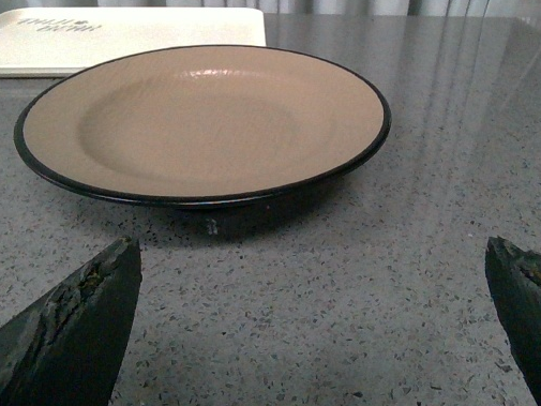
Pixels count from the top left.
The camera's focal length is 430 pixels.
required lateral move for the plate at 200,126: left
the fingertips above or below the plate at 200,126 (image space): below
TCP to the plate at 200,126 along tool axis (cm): 18.9
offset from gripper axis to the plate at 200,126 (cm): left by 5.6 / down by 6.2
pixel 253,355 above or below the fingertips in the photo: below
